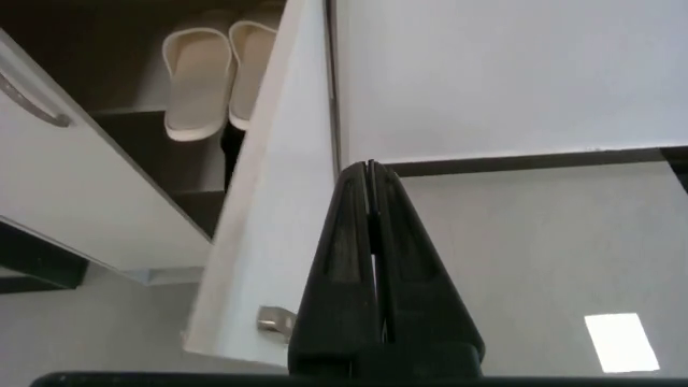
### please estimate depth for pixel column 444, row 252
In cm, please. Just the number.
97.3

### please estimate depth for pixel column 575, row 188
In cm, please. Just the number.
102.9

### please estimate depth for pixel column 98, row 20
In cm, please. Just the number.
53.8

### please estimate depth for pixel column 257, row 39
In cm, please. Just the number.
47.8

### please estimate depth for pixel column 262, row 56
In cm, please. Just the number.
47.1

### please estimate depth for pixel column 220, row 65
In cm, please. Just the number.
46.6

